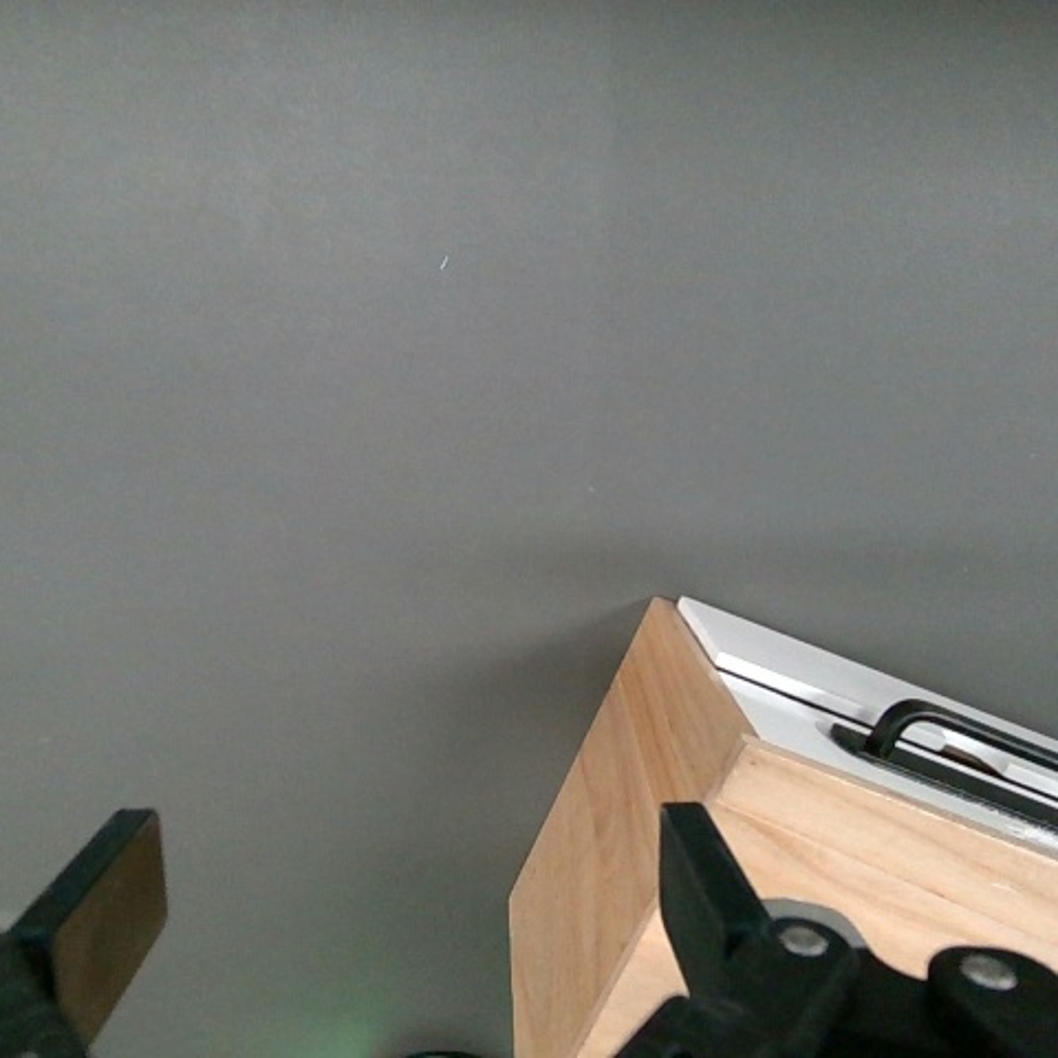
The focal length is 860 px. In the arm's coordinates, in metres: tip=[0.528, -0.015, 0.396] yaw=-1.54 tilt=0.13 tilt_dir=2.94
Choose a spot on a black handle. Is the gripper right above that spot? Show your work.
Black handle: pixel (913, 710)
Spot straight below the gripper: (470, 501)
Offset right in the picture ≈ 0.222 m
Offset up in the picture ≈ -0.081 m
Picture right, in the arm's axes = (cos(yaw), sin(yaw)) = (cos(-1.54), sin(-1.54)) = (0.031, -1.000)
Picture up, in the arm's axes = (-sin(yaw), cos(yaw)) = (1.000, 0.031)
Move = offset right × picture right + offset up × picture up = 0.222 × (0.031, -1.000) + (-0.081) × (1.000, 0.031) = (-0.074, -0.225) m
Goal = tip + move = (0.528, -0.015) + (-0.074, -0.225) = (0.454, -0.240) m
Length of the move = √((-0.074)² + (-0.225)²) = 0.237 m
Lined up (within 0.02 m)? 0.237 ≥ 0.02, so no
